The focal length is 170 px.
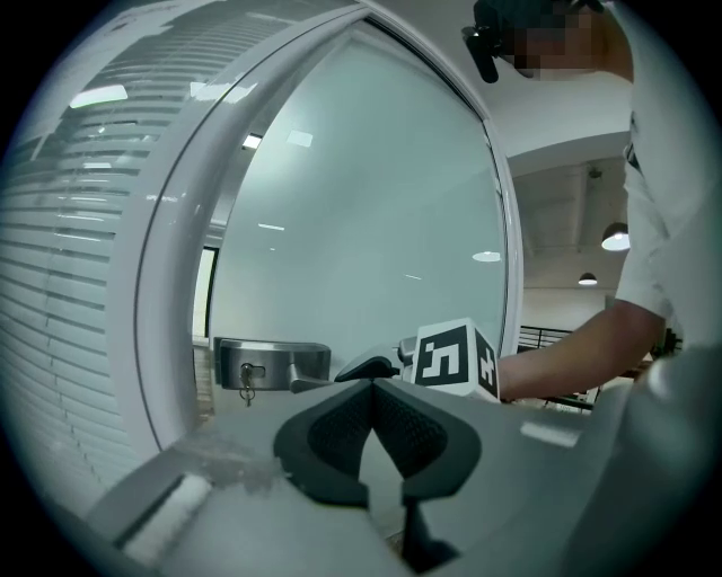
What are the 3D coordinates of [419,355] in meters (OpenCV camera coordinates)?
(0.057, 0.068, 0.166)

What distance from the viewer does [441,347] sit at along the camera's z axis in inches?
5.98

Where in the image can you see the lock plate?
(270, 364)

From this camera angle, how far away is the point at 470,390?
0.342 ft

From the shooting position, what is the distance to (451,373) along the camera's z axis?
12.6 cm

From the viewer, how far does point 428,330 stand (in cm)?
17.9

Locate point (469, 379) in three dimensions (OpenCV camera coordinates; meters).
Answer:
(0.082, 0.069, 0.111)

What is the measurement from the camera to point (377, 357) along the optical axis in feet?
0.743

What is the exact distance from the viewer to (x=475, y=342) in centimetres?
13.1

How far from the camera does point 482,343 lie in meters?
0.140

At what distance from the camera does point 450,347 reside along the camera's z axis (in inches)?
5.68
